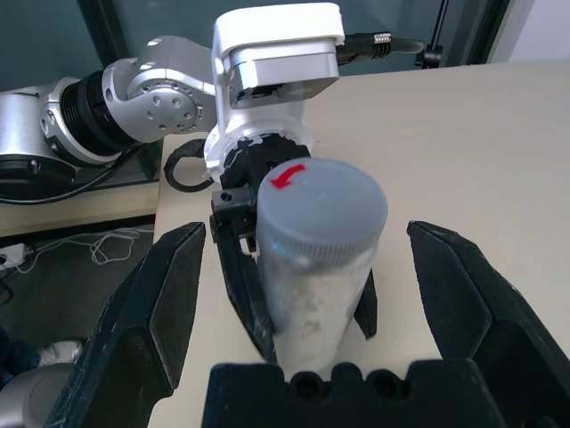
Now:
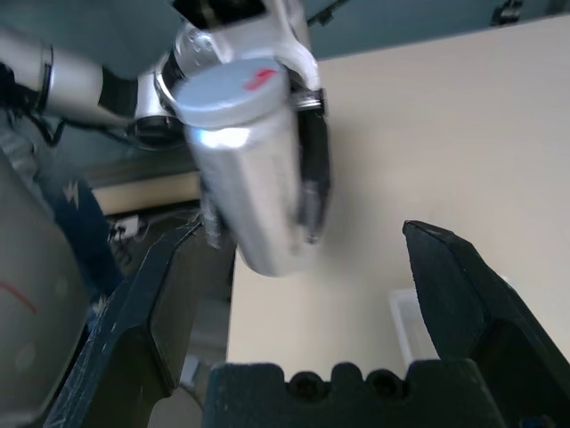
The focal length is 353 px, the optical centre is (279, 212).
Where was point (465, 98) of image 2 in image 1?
[398, 139]
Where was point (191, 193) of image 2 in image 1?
[94, 215]
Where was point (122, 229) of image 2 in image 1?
[2, 258]
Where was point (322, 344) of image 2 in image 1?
out of view
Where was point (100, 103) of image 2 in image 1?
out of view
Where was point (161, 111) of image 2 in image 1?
[33, 147]
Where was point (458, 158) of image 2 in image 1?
[398, 208]
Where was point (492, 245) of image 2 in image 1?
hidden
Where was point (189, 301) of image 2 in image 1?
on the gripper
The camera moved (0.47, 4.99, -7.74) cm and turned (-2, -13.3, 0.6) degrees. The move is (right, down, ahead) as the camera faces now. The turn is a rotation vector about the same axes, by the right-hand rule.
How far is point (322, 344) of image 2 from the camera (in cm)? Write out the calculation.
Same point in image 1: out of view, so can't triangulate
Estimated depth ≈ 31.8 cm
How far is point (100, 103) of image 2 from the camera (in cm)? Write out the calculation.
Same point in image 1: out of view, so can't triangulate
Estimated depth ≈ 34.5 cm
